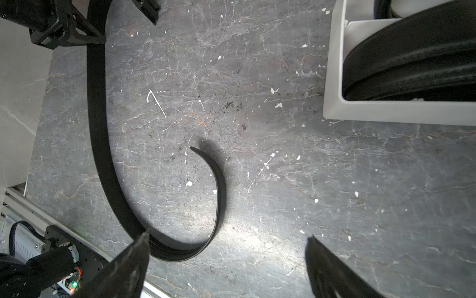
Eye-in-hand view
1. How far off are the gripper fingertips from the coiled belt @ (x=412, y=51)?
18.2 cm
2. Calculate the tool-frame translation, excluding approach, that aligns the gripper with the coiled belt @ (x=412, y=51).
right 13.4 cm, up 9.3 cm
